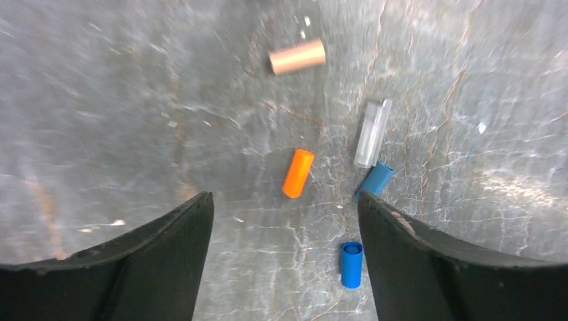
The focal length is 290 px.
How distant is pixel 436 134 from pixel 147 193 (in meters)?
0.20

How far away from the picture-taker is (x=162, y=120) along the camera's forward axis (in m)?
0.18

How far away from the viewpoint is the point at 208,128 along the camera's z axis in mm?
183

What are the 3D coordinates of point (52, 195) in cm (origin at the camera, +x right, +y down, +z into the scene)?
(-16.1, 2.3, 19.5)

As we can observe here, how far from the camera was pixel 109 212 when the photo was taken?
0.659 feet

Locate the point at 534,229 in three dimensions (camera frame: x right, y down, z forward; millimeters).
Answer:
(185, 51, 216)

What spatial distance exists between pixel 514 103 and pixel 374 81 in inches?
3.67

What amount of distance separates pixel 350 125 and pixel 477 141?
8.7cm

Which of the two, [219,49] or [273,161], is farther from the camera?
[273,161]

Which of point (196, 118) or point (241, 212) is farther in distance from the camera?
point (241, 212)

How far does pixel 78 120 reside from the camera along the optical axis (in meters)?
0.18

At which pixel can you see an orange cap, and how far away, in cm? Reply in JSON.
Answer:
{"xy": [297, 174], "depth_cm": 18.7}

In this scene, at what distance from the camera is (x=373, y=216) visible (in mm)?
122

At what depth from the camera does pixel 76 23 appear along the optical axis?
0.528 feet

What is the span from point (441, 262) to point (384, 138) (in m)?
0.13

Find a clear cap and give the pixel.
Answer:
(373, 133)

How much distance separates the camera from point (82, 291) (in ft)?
0.18

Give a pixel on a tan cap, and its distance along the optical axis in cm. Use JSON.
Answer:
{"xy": [297, 56], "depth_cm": 16.2}

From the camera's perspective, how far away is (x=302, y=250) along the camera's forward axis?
8.49 inches

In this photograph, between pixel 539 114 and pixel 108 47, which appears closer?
pixel 108 47
